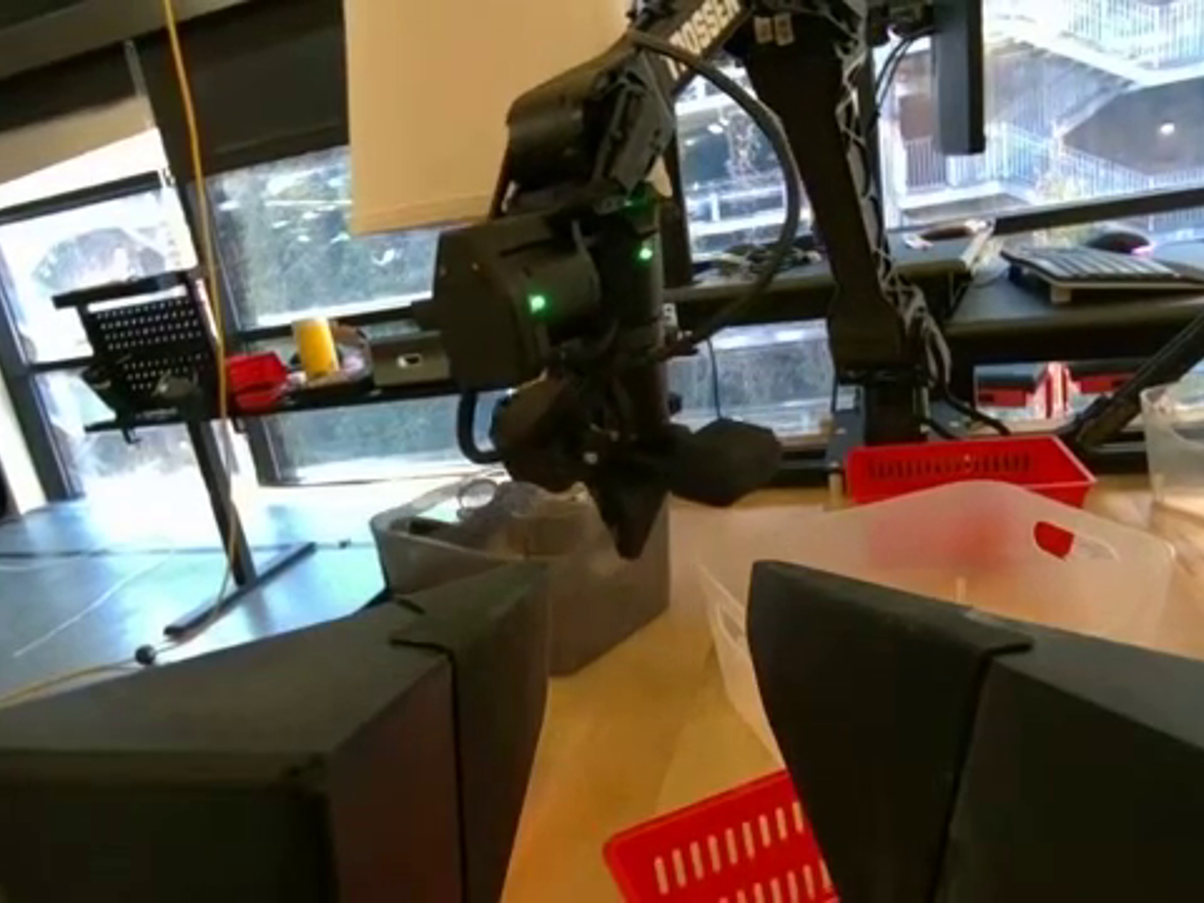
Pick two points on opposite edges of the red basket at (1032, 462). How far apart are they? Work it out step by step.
Physical span ≈ 17.3 cm
Edge pixels: (846, 469), (1089, 471)
Span in pixels = √((1089 − 846)² + (471 − 469)²) = 243 px
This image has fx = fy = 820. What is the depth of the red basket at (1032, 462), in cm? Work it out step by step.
Distance = focal length × physical span / span in pixels = 820 × 17.3 / 243 = 58.4 cm
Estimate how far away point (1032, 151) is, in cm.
265.6
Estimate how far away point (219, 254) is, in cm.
381.4
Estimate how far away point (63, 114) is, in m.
3.719
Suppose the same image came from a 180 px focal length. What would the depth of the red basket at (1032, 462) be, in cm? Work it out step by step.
Distance = focal length × physical span / span in pixels = 180 × 17.3 / 243 = 12.8 cm
